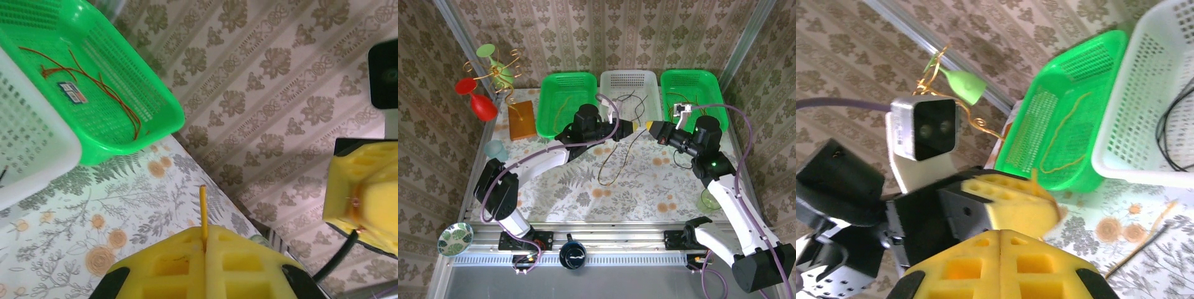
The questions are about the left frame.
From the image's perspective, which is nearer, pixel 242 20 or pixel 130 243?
pixel 130 243

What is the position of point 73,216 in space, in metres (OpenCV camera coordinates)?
(-0.178, 0.093, 0.335)

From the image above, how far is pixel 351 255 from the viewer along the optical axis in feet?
2.032

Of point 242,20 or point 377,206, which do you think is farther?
point 242,20

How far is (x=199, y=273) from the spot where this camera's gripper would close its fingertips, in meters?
0.032

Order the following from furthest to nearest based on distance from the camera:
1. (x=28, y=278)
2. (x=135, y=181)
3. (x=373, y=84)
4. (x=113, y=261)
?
(x=135, y=181) → (x=113, y=261) → (x=28, y=278) → (x=373, y=84)

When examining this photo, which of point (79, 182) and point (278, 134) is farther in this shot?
point (278, 134)

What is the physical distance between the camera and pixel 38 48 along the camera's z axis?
1.544ft

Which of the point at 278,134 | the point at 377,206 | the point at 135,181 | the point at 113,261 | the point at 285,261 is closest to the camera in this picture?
the point at 285,261

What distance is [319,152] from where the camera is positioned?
1.845 feet

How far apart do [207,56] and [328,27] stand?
0.260 metres

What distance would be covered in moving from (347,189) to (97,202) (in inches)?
14.15

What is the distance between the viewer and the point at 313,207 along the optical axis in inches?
24.06

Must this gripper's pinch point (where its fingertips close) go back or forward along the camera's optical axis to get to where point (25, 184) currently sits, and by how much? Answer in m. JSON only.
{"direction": "forward", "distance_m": 0.124}

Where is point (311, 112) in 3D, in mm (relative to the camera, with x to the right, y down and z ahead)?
(248, -84, 540)

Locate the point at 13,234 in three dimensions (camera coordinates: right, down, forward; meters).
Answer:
(-0.217, 0.098, 0.278)

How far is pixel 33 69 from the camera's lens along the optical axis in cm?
31.2

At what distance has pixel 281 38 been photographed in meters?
0.513

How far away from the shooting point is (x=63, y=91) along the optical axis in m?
0.452

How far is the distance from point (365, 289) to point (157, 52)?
825mm

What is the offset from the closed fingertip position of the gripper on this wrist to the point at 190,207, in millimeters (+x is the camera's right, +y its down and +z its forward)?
(-24, 86, 414)

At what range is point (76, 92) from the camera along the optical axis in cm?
47.1

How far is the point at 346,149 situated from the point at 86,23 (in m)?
0.593

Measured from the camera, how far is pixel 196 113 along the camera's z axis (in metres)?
0.642

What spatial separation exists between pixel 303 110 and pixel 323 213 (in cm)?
47.5

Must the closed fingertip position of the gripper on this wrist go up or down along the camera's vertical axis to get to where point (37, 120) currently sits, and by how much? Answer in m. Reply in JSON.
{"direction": "up", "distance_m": 0.069}

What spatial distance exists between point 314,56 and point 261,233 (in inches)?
18.39
